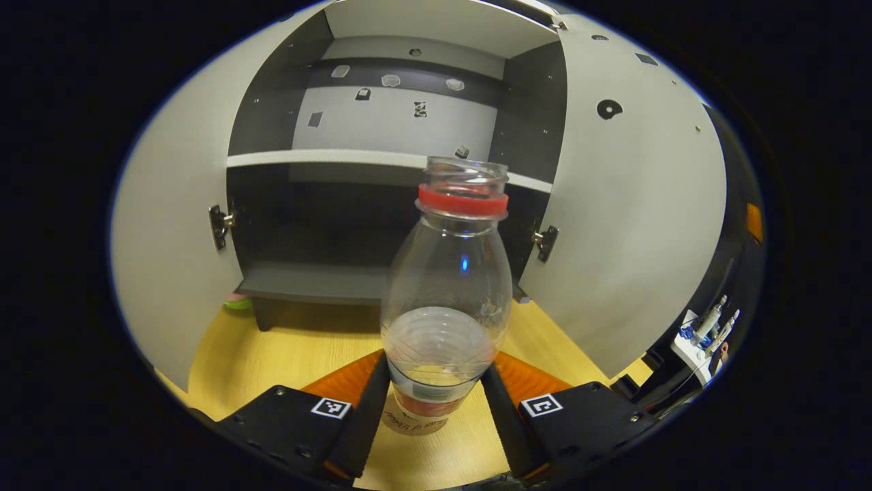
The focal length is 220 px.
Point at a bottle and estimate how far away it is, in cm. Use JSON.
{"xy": [446, 299], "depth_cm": 7.8}
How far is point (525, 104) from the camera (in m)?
0.346
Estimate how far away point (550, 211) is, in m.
0.294
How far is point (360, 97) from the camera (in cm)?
37.0
